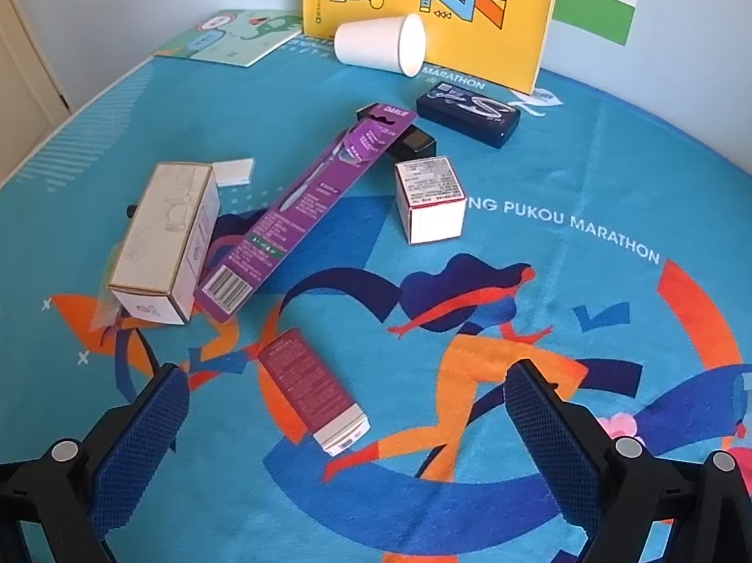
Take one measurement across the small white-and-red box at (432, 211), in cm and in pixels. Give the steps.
Physical size ≈ 5.8 cm
Opposite edges: (425, 158), (437, 241)
Size in pixels = √((437 - 425)² + (241 - 158)²) = 84 px
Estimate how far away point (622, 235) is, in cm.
26.4
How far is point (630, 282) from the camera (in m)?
0.241
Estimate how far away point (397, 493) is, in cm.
19.0
